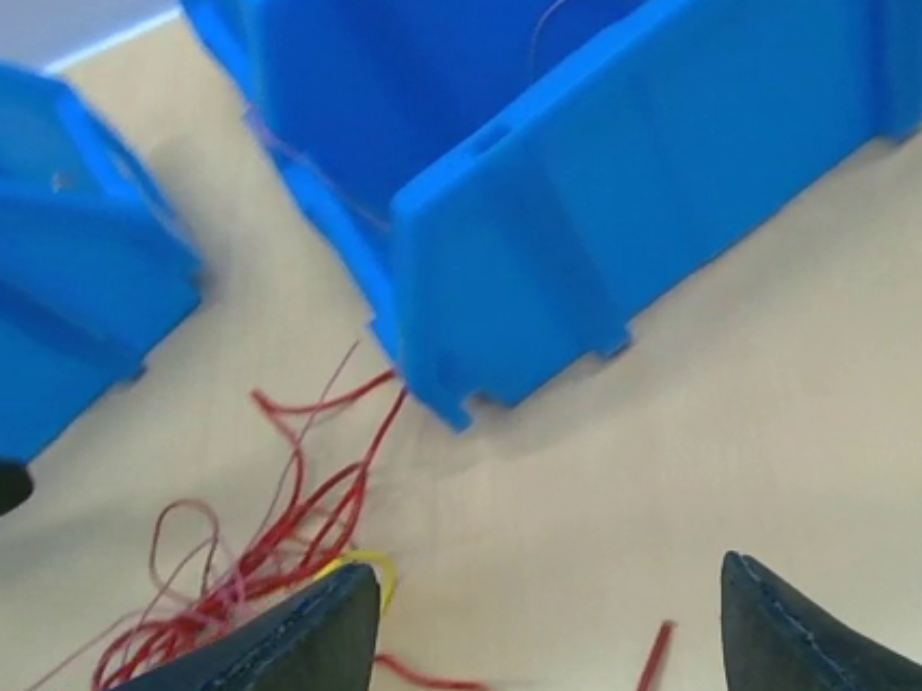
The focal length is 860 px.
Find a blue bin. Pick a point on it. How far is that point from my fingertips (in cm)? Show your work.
Where the fingertips would meet: at (546, 580), depth ≈ 14.9 cm
Blue bin: at (33, 236), depth ≈ 34.6 cm
Ahead = object depth − fingertip depth = 34.6 − 14.9 = 19.7 cm
Right of the fingertips ≈ -21.7 cm
Down from the fingertips ≈ -11.5 cm
Straight-line distance = √(ahead² + right² + down²) = √(19.7² + (-21.7)² + (-11.5)²) = 31.5 cm
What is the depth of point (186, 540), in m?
0.363
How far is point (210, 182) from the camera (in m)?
0.459
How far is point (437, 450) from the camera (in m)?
0.337
